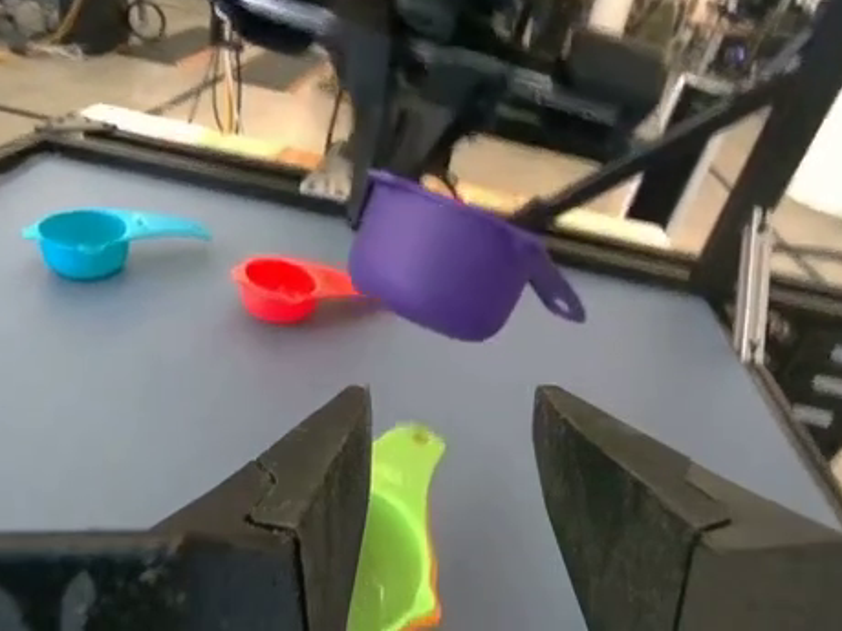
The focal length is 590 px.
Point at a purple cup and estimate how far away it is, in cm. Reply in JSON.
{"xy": [445, 262], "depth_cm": 20.1}
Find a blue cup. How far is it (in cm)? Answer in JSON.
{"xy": [85, 236], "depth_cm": 46.1}
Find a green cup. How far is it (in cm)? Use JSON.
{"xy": [392, 600], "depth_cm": 24.9}
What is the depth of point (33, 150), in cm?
60.5
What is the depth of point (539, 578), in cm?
30.6
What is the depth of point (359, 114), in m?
0.24
